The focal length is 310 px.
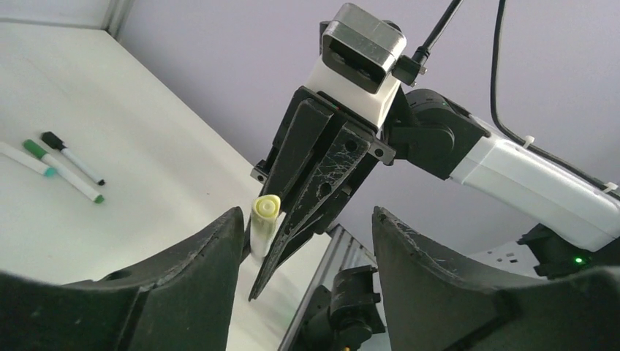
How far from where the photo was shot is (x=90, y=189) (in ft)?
1.36

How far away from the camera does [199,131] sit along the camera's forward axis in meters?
0.67

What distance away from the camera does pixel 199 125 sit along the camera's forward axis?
68.8cm

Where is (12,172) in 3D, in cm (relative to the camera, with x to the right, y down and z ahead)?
(-36.4, -0.5, 37.9)

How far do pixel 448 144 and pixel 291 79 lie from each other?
0.48 meters

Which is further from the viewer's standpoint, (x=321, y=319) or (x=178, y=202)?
(x=178, y=202)

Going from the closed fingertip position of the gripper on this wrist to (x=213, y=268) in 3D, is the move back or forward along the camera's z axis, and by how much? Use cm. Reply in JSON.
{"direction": "back", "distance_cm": 4.8}

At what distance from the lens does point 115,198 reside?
44.3 centimetres

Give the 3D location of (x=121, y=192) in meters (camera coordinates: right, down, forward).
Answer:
(-0.278, 0.023, 0.454)

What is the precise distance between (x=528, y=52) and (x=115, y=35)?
881mm

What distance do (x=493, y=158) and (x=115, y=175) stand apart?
1.628ft

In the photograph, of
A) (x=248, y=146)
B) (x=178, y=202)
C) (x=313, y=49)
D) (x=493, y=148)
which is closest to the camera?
(x=493, y=148)

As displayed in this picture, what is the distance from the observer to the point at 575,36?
518 millimetres

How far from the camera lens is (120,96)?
0.59 m

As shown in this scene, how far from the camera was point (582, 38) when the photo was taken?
516 mm

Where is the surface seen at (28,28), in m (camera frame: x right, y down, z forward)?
(-0.509, -0.265, 0.560)

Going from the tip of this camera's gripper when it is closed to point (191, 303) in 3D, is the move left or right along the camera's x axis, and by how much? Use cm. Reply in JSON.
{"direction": "left", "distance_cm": 3.0}

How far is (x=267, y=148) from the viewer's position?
74.7 cm

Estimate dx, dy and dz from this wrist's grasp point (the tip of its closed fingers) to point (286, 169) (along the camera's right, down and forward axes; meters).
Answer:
(-0.015, -0.023, 0.055)

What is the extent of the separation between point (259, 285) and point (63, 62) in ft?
2.02

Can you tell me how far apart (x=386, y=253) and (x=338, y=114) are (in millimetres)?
108

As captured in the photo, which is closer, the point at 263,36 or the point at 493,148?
the point at 493,148

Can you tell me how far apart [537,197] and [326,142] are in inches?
9.09

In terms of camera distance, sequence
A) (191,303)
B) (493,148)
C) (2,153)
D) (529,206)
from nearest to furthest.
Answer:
(191,303) < (493,148) < (529,206) < (2,153)

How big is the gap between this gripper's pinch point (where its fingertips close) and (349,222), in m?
0.63

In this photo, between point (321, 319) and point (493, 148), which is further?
point (321, 319)

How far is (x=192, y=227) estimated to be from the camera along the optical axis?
494 mm
